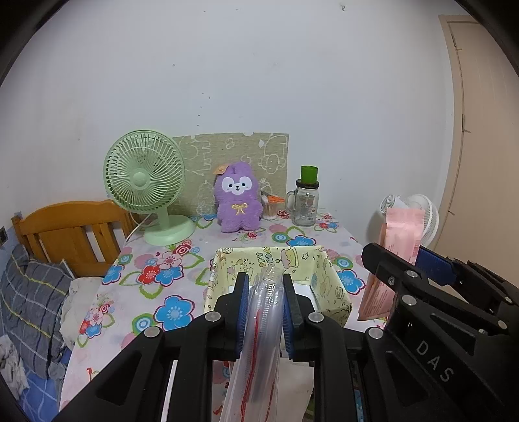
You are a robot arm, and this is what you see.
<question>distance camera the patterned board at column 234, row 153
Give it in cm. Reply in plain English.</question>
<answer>The distance between the lens and the patterned board at column 234, row 153 is 61 centimetres.</answer>
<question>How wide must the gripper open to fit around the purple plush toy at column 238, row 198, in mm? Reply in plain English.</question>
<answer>The span of the purple plush toy at column 238, row 198 from edge to edge is 129 millimetres.</answer>
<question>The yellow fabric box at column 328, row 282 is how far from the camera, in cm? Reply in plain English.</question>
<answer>The yellow fabric box at column 328, row 282 lies at roughly 30 centimetres from the camera.</answer>
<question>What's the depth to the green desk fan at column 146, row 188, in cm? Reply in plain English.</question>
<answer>The range from the camera to the green desk fan at column 146, row 188 is 40 centimetres.</answer>
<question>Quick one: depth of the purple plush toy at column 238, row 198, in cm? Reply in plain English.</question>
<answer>The purple plush toy at column 238, row 198 sits 57 centimetres from the camera.</answer>
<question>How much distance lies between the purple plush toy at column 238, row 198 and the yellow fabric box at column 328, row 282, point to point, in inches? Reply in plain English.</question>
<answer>Between the purple plush toy at column 238, row 198 and the yellow fabric box at column 328, row 282, the distance is 14 inches.</answer>
